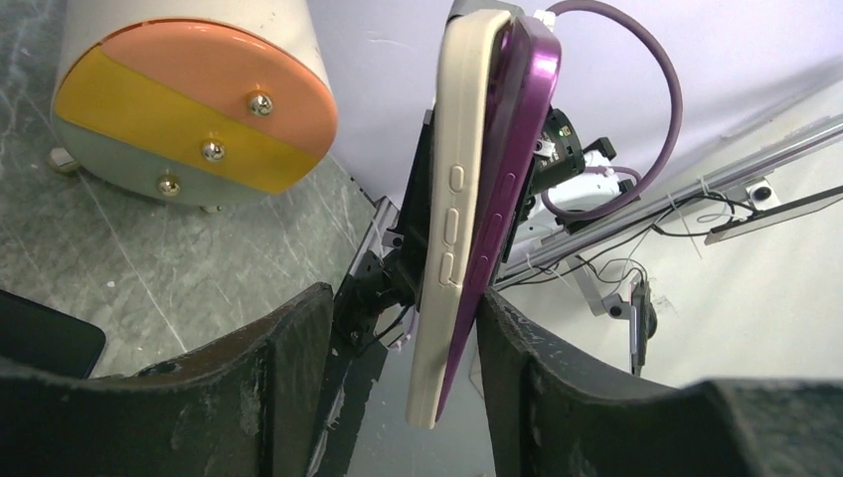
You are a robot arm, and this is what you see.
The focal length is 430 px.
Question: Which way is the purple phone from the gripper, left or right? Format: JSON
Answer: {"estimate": "right"}

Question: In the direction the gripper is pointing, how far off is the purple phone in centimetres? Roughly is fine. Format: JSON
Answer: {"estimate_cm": 1}

